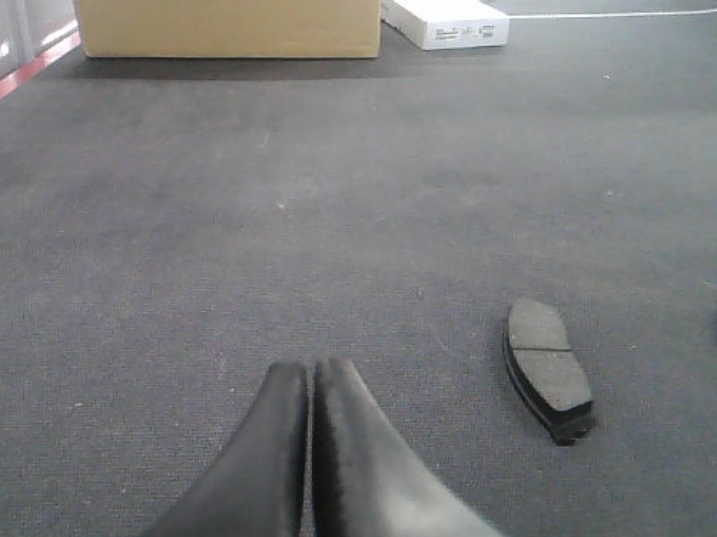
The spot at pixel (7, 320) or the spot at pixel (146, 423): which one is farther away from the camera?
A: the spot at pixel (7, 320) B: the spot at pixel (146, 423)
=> A
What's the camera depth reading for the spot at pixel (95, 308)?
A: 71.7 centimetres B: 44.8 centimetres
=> B
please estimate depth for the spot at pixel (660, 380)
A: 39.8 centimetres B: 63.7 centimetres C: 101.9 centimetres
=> A
